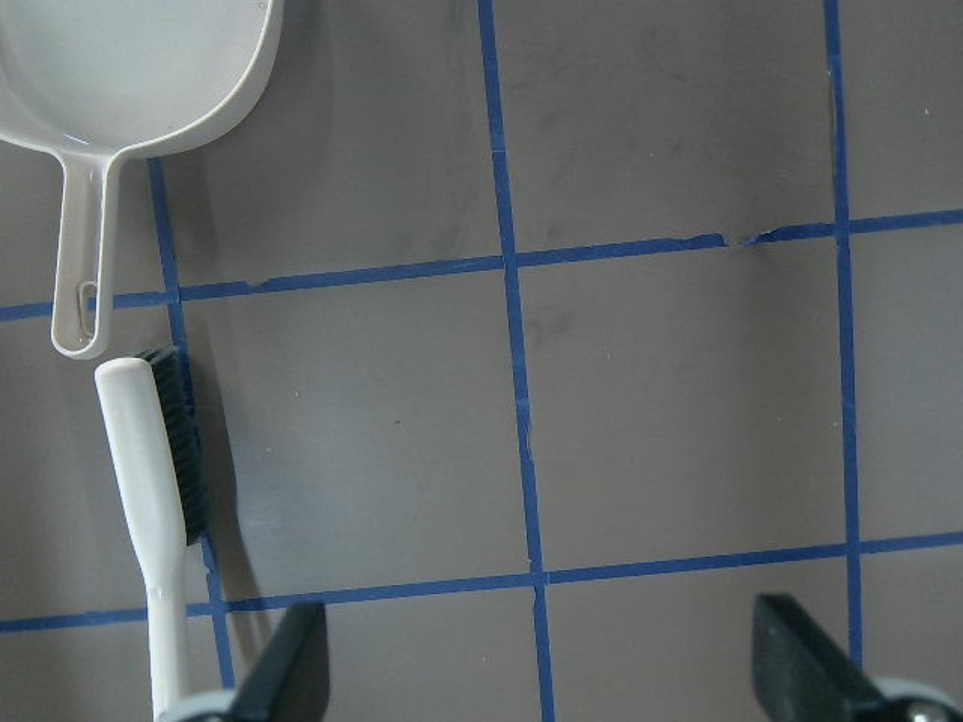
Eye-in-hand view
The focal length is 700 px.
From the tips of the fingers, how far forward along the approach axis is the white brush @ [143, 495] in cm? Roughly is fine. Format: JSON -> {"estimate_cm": 30}
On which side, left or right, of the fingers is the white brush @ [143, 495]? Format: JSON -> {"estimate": "left"}
